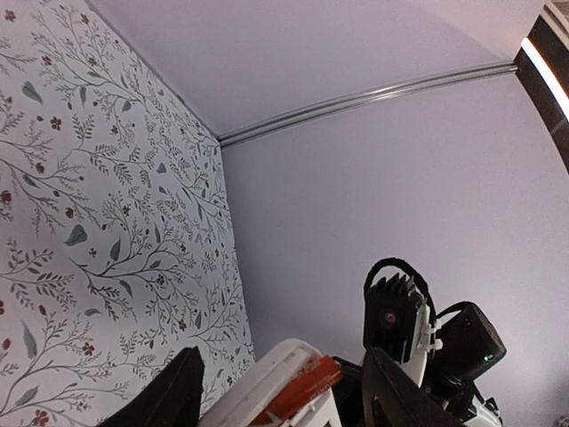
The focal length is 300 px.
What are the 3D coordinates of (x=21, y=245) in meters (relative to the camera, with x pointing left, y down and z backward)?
(0.223, 0.031, -0.193)

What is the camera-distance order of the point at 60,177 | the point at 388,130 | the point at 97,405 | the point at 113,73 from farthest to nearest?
the point at 388,130 > the point at 113,73 > the point at 60,177 > the point at 97,405

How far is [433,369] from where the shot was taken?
0.728ft

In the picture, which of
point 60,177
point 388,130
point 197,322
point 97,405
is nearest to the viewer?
point 97,405

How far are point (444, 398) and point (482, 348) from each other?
0.249ft

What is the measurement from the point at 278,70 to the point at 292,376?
661mm

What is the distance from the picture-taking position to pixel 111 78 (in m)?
0.372

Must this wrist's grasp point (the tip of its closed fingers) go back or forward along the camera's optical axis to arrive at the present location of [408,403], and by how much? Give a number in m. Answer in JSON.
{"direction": "back", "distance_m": 0.033}

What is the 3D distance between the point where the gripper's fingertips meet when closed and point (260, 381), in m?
0.010

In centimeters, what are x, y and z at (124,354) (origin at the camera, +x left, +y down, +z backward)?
(17.2, 15.8, -27.4)

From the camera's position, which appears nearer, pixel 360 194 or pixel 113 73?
pixel 113 73

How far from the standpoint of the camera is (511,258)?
1.933ft

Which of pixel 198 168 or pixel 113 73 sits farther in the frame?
pixel 198 168

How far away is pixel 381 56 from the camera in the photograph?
0.644 meters

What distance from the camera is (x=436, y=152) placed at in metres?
0.706

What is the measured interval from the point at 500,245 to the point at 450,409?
540mm

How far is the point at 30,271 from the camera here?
7.71 inches

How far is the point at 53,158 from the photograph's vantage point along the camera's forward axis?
249mm

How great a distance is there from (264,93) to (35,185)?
0.583m

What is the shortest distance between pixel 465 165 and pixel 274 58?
538 mm

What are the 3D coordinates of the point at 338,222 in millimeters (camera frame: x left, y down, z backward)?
(-136, 33, -723)

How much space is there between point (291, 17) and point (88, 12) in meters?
0.360

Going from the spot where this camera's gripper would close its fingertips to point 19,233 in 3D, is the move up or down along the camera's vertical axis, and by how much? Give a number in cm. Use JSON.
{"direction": "up", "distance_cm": 3.2}

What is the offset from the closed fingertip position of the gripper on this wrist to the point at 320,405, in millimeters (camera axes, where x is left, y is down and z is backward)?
(-15, 26, -12)

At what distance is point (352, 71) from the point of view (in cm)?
68.5

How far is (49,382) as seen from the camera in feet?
0.571

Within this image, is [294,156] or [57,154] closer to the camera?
[57,154]
